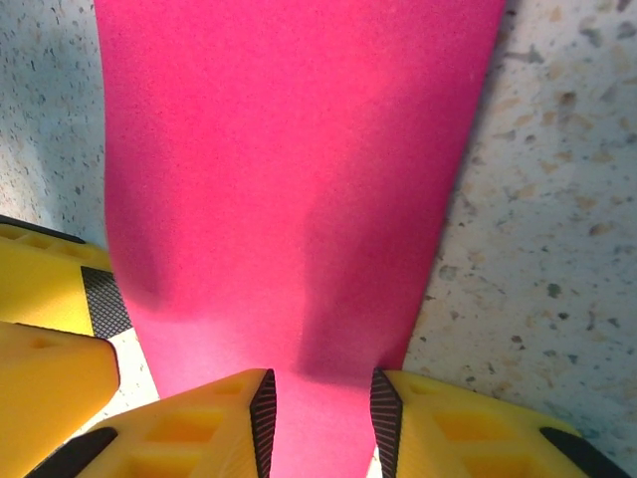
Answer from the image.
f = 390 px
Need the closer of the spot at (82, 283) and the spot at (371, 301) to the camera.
spot at (371, 301)
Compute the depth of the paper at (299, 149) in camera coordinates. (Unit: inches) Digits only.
3.2
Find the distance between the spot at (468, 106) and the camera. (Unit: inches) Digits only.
2.5
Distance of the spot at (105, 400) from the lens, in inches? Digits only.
3.7
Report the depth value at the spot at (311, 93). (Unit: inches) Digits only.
3.0
